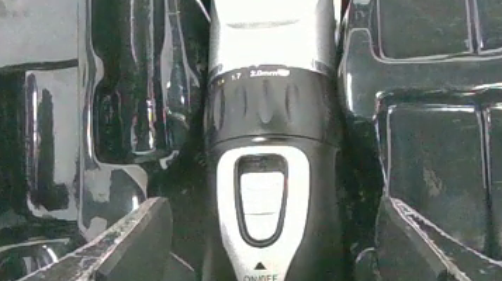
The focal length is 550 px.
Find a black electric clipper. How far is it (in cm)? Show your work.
Location: (273, 271)
Endpoints: (213, 191), (336, 191)
Size in pixels = 336 - 213 = 123 px
Real size ≈ 3.4 cm
Depth = focal length × real size / size in pixels = 550 × 3.4 / 123 = 15.2 cm
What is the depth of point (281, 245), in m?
0.15
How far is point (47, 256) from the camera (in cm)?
16.2
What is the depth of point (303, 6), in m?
0.16
